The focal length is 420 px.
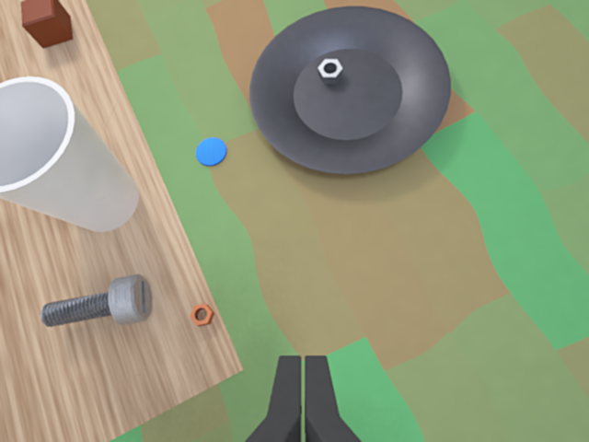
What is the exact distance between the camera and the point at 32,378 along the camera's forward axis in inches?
10.95

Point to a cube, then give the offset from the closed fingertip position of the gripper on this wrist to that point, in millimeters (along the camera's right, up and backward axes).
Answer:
(46, 22), offset (-210, 221, -206)

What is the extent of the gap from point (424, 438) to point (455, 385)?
0.035 m

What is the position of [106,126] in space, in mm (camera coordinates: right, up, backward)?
(-151, 76, -339)

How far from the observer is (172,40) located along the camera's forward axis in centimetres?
36.2

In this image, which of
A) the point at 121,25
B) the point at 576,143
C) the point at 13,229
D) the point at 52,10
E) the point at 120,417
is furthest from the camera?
the point at 121,25

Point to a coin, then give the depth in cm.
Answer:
(211,152), 31.9 cm

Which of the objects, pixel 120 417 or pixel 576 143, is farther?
pixel 576 143

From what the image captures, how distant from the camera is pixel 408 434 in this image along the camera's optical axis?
24.3 centimetres

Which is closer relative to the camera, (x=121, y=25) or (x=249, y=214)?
(x=249, y=214)

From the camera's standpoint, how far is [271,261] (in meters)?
0.287

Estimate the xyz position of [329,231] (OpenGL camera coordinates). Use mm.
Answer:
(24, -7, -289)

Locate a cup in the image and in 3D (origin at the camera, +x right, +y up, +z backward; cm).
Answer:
(75, 168), at (-12.0, 2.9, -23.2)

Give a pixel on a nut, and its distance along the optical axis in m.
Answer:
(196, 312), 0.277 m

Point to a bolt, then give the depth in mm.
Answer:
(120, 301), 258 mm

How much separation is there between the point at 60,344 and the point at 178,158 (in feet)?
0.499

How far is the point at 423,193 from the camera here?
29.1cm

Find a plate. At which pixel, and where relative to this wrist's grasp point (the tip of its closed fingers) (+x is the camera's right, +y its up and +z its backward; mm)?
(363, 102), offset (49, 144, -170)

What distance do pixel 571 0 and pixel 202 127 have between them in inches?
11.98

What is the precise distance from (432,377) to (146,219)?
0.718 ft

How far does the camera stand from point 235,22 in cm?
36.1

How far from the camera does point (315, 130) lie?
0.313 m

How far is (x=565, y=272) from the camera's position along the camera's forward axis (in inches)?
10.37
